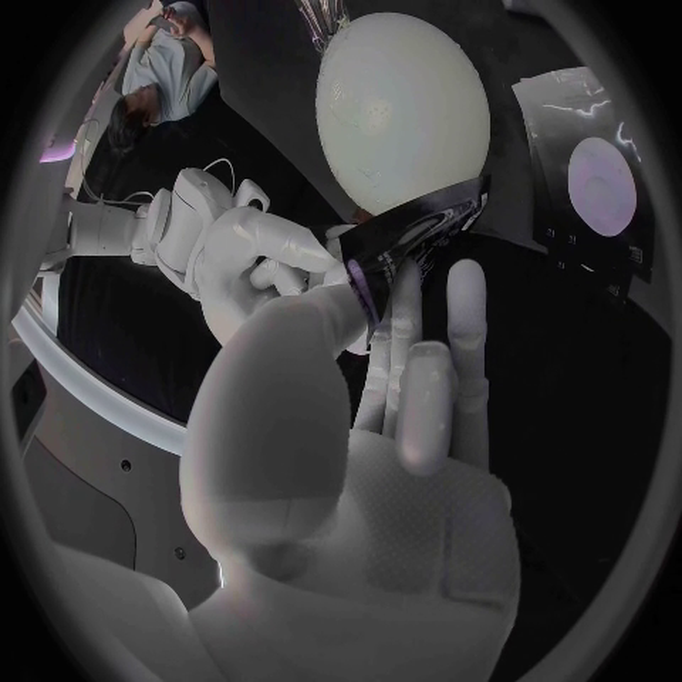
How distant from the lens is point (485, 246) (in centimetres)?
26.1

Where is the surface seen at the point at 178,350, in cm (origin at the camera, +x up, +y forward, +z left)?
(-4.8, 99.8, 109.6)

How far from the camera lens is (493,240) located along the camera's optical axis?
9.67 inches

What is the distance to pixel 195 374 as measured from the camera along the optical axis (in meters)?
1.117

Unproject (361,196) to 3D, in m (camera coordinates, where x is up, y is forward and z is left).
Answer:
(0.103, 0.153, -0.016)

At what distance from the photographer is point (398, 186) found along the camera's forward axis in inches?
4.93

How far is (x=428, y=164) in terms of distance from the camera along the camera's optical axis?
0.104 meters

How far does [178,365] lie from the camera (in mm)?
1032

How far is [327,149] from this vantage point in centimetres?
13.6

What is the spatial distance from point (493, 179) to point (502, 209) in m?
0.039

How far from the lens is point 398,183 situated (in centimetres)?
12.3

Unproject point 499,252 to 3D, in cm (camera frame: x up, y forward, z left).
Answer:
(11.6, 23.9, -25.5)

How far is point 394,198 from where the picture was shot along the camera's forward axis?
0.134 meters

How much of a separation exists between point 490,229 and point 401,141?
250 mm
